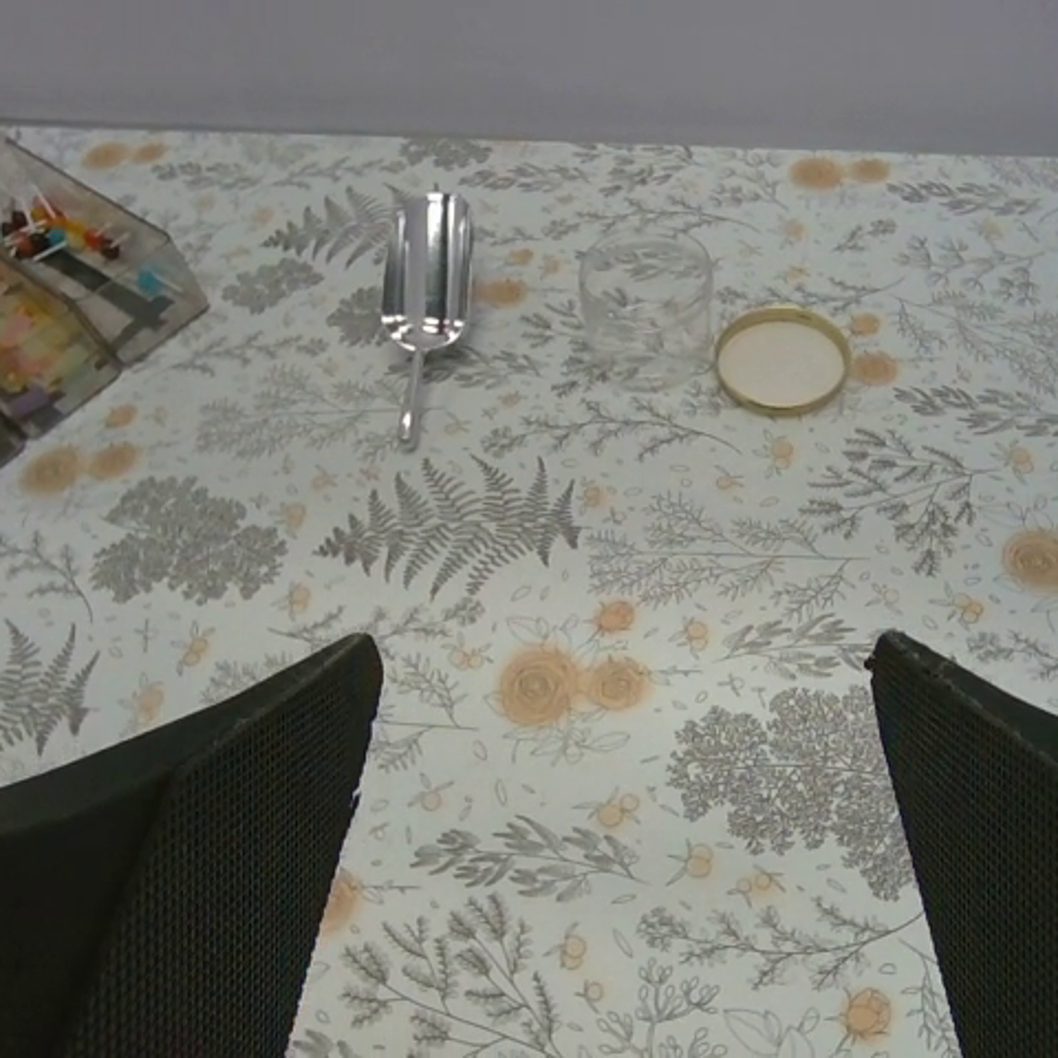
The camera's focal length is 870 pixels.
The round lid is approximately 8cm in width.
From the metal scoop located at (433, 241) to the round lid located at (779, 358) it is 24cm.
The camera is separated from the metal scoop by 57cm.
